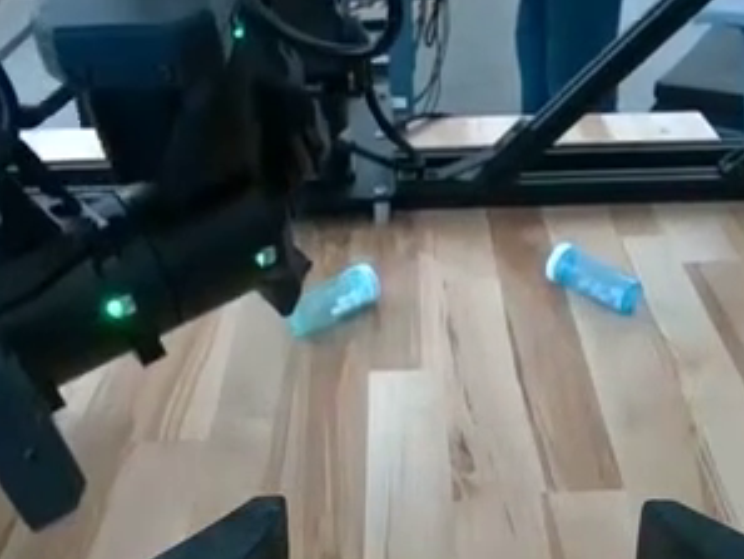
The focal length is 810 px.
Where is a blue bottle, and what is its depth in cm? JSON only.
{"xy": [582, 274], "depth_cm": 53.9}
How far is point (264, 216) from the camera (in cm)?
28.7
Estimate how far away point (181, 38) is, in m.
0.235
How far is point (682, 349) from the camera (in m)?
0.499
